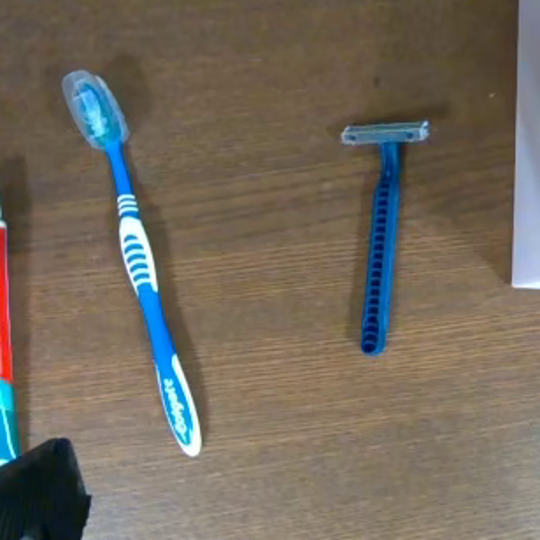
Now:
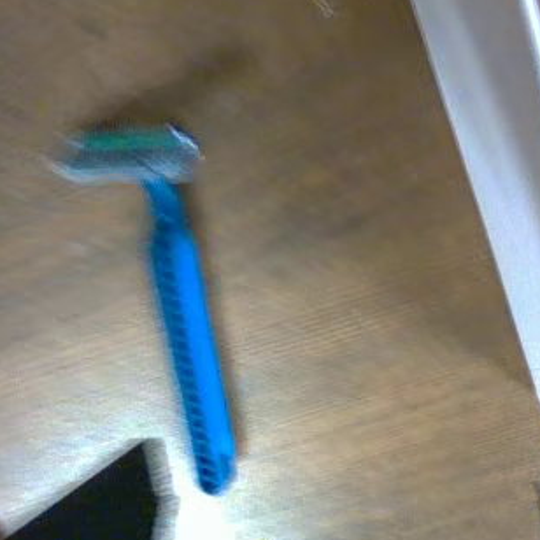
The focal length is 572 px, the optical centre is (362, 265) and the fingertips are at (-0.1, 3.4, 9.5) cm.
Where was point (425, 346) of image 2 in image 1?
[515, 288]
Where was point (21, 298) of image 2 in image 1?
[280, 207]
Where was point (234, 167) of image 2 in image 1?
[427, 161]
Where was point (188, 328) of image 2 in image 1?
[386, 236]
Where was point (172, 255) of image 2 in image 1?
[389, 191]
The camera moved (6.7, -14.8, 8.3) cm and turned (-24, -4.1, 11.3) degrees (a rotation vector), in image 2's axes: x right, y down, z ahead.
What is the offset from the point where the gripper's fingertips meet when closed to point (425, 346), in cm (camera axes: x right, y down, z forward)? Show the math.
Match in image 1: (515, 288)
Lens distortion: small
Without the rotation = (515, 288) rotated by (24, 4.1, -11.3) degrees = (552, -4)
Shift in y = -4 - 346 = -350 px
Pixels from centre = -4 - 265 = -269 px
Depth = (focal length * move down - pixels from centre * move ahead) / shift = (572 * (-14.8) - (-269) * 8.3) / (-350) = (-8465.6 - (-2232.7)) / (-350) = -6232.9 / (-350) = 17.8 cm
Right of the camera = (x - centre x) * depth / focal length = (425 - 362) * 17.8 / 572 = 2.0 cm
Down from the camera = (y - centre y) * depth / focal length = (346 - 265) * 17.8 / 572 = 2.5 cm
Offset = (right, down, depth) - fingertips = (2.0, 2.5, 17.8) - (-0.1, 3.4, 9.5) = (2.1, -0.9, 8.3) cm
Between the fingers? no
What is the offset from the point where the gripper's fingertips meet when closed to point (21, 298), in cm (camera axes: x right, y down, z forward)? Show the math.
Match in image 1: (280, 207)
Lens distortion: small
Without the rotation = (280, 207) rotated by (24, 4.1, -11.3) degrees = (276, -42)
Shift in y = -42 - 298 = -340 px
Pixels from centre = -42 - 265 = -307 px
Depth = (focal length * move down - pixels from centre * move ahead) / shift = (572 * (-14.8) - (-307) * 8.3) / (-340) = (-8465.6 - (-2548.1)) / (-340) = -5917.5 / (-340) = 17.4 cm
Right of the camera = (x - centre x) * depth / focal length = (21 - 362) * 17.4 / 572 = -10.4 cm
Down from the camera = (y - centre y) * depth / focal length = (298 - 265) * 17.4 / 572 = 1.0 cm
Offset = (right, down, depth) - fingertips = (-10.4, 1.0, 17.4) - (-0.1, 3.4, 9.5) = (-10.3, -2.4, 7.9) cm
Between the fingers? no
